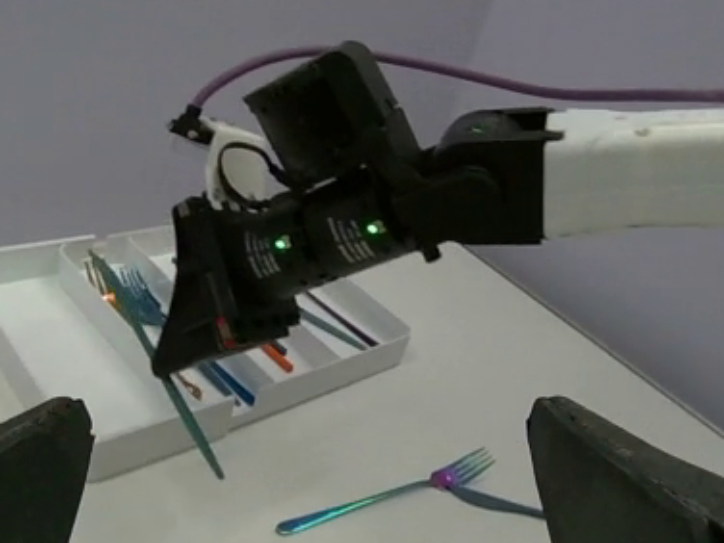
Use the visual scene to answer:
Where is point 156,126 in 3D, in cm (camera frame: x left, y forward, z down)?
(21.3, 78.6, -15.0)

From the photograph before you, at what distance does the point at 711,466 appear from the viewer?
0.758 metres

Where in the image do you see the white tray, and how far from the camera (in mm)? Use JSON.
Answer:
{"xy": [24, 307], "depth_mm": 682}

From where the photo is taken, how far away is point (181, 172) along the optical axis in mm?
838

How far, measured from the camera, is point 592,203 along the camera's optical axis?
0.381 metres

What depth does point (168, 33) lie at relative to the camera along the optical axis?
0.740m

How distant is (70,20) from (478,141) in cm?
45.5

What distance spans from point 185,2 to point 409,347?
0.409 metres

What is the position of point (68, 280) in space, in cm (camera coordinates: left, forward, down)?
(28.3, 71.7, 0.9)

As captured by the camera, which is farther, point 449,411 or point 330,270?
point 449,411

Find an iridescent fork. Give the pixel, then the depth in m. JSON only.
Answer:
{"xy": [380, 497], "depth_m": 0.604}

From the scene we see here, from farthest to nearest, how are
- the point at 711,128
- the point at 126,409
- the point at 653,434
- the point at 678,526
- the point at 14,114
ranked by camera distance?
the point at 653,434, the point at 14,114, the point at 126,409, the point at 711,128, the point at 678,526

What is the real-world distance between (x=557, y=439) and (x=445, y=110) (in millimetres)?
983

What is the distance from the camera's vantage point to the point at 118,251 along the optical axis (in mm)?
775

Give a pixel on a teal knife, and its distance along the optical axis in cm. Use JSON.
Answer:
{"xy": [189, 420], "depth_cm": 55.1}

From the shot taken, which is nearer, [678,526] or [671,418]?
[678,526]

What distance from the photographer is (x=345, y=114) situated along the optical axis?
401mm

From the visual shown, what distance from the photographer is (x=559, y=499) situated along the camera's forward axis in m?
0.134

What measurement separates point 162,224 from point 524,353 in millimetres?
436

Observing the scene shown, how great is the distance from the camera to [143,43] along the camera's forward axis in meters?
0.729
